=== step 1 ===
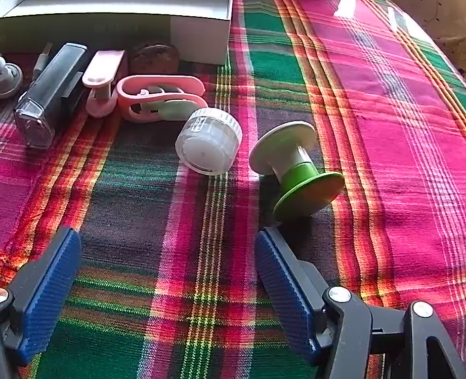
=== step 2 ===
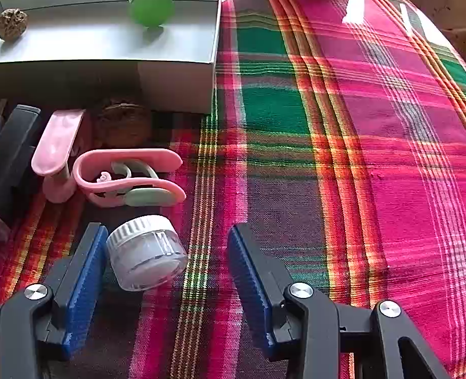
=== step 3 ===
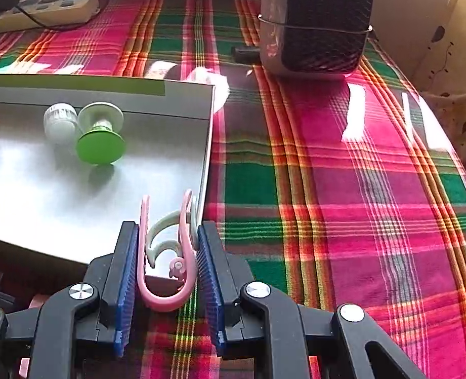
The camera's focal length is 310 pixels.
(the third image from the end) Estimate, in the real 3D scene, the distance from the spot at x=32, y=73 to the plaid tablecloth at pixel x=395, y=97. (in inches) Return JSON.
{"answer_in": 10.6}
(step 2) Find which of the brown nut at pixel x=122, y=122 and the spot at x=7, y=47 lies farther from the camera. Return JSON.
{"answer": "spot at x=7, y=47"}
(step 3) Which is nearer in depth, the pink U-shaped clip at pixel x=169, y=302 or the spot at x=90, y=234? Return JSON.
{"answer": "pink U-shaped clip at pixel x=169, y=302"}
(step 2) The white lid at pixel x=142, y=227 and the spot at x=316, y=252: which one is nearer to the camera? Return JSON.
{"answer": "white lid at pixel x=142, y=227"}
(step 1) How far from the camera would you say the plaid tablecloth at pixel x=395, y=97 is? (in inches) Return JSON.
{"answer_in": 8.3}
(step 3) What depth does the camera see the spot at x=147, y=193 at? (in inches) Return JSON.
{"answer_in": 7.7}
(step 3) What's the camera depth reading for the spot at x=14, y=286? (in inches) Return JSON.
{"answer_in": 5.6}
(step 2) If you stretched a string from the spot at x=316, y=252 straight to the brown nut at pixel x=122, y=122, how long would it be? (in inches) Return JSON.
{"answer_in": 4.2}
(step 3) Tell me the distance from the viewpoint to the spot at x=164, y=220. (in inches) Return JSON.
{"answer_in": 5.0}
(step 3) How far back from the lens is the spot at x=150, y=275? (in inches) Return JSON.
{"answer_in": 4.5}
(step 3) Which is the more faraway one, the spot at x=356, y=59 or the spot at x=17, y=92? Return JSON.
{"answer": "spot at x=356, y=59"}
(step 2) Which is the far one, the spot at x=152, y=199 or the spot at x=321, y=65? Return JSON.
{"answer": "spot at x=321, y=65"}
